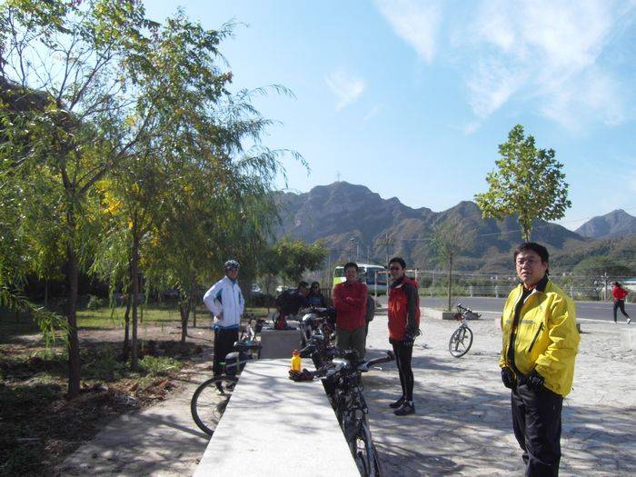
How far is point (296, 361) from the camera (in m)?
3.95
